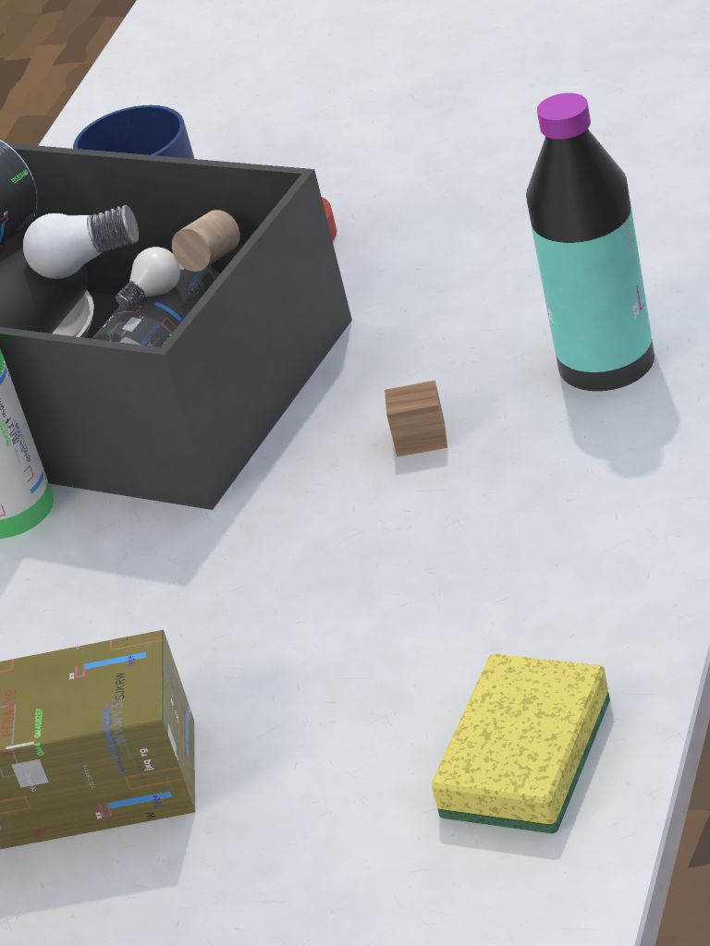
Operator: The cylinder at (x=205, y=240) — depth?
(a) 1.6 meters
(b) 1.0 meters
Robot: a
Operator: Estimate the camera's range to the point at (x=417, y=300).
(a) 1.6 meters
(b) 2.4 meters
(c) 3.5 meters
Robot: a
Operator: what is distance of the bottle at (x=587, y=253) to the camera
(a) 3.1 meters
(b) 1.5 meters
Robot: b
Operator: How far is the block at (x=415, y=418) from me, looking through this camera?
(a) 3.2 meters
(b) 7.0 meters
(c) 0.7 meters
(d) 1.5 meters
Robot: d
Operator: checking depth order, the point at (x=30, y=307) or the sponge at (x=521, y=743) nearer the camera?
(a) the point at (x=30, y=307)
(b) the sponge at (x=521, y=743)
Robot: b
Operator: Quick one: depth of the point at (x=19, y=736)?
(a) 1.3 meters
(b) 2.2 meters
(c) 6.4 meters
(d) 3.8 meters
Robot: a
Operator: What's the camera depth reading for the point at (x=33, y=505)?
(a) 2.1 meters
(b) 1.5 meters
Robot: b
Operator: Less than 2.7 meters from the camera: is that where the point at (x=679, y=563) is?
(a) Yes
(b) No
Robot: a
